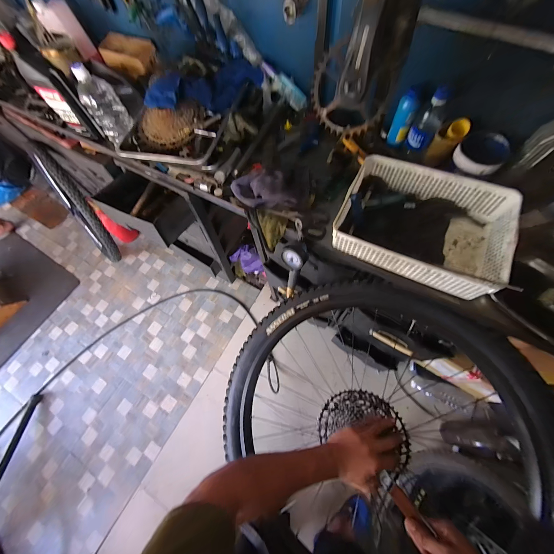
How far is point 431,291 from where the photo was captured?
0.527 m

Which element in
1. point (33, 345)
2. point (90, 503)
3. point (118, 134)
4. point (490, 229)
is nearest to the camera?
point (490, 229)

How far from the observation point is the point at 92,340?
56.39 inches

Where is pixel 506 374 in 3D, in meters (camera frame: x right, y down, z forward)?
(0.457, 0.195, 0.484)

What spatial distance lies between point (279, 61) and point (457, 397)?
1472 mm

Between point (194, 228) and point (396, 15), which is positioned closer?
point (396, 15)

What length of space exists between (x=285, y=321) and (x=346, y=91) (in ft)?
1.709

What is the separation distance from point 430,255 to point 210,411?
123.5 centimetres

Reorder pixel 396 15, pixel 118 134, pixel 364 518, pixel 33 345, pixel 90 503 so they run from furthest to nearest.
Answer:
pixel 33 345 → pixel 90 503 → pixel 364 518 → pixel 118 134 → pixel 396 15

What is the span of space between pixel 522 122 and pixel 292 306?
0.651 metres

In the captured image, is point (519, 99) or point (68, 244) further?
point (68, 244)

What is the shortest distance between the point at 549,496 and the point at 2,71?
1.852 m

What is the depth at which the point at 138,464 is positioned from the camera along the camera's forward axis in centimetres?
116.6

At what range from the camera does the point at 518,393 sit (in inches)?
18.66

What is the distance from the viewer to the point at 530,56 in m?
0.444

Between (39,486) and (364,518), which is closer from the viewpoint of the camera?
(364,518)

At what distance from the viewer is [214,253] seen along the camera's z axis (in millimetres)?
1166

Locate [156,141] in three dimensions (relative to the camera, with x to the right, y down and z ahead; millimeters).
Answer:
(-333, -375, 671)

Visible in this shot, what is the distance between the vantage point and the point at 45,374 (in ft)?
4.529

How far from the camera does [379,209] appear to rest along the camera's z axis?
22.94 inches

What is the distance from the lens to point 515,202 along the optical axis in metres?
0.509

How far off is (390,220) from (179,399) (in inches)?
51.02

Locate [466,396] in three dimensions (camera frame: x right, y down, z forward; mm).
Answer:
(849, 534, 1085)
